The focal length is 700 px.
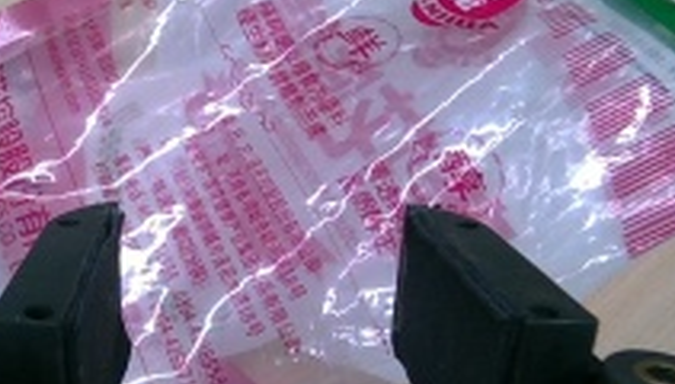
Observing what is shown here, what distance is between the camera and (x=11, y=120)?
0.158 meters

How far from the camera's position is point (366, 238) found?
143 millimetres

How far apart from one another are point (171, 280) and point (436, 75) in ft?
0.247

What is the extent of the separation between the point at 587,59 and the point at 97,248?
0.390 feet

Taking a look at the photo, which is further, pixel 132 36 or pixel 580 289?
pixel 132 36

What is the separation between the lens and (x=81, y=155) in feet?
0.508

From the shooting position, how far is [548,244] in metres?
0.144

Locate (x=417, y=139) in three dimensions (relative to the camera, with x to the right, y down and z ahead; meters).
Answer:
(0.016, -0.011, 0.155)

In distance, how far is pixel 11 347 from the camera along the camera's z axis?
7.1 cm

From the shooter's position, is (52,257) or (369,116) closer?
(52,257)

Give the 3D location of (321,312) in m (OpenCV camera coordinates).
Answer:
(-0.003, 0.023, 0.135)

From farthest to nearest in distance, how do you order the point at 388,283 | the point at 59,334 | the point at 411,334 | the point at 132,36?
the point at 132,36 → the point at 388,283 → the point at 411,334 → the point at 59,334

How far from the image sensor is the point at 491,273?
87 mm

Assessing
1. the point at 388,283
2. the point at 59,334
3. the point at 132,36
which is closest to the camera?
the point at 59,334

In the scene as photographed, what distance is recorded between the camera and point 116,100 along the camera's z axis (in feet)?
0.535

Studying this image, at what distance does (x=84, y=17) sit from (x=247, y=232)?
81 mm

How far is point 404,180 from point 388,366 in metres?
0.039

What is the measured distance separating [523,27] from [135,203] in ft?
0.316

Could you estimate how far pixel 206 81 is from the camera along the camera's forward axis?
0.168 metres

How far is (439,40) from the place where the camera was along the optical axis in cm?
17.1

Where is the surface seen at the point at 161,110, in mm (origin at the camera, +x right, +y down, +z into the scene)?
(-42, -19, 162)

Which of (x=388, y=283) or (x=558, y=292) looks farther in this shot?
(x=388, y=283)

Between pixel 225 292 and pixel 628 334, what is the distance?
0.313 ft
